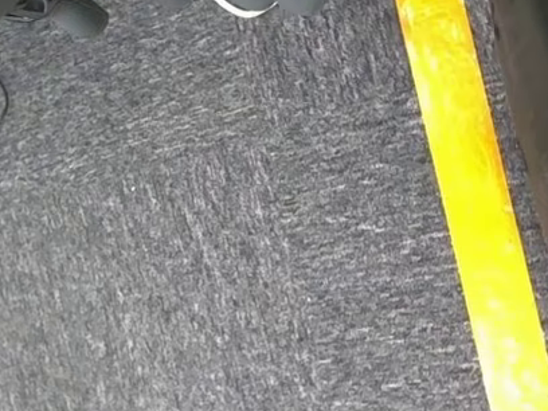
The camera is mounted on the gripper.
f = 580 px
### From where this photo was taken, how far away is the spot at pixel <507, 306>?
approximately 59.5 centimeters

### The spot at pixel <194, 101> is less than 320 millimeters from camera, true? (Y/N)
N

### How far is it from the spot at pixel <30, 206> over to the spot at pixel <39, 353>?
approximately 20.5 centimeters

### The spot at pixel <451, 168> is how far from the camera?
approximately 59.8 centimeters

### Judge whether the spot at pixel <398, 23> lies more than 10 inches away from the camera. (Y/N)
Y

